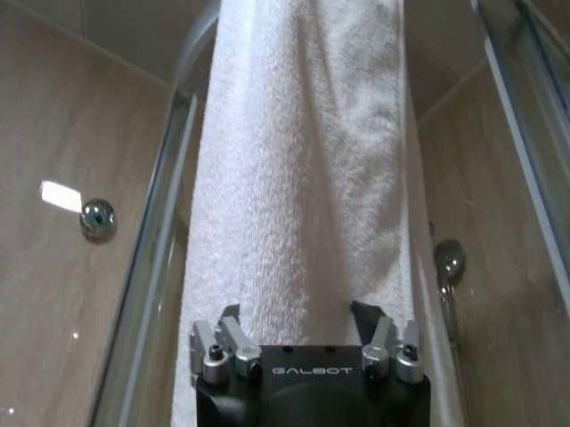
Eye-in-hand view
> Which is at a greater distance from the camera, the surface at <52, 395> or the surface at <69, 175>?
The surface at <69, 175>
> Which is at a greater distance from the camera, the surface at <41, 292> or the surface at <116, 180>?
The surface at <116, 180>
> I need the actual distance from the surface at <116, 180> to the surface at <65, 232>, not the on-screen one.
157 millimeters
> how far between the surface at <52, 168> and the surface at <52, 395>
421 millimeters
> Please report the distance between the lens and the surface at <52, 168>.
764 millimeters
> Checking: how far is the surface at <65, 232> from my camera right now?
748 millimeters
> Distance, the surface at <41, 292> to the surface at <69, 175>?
233 millimeters
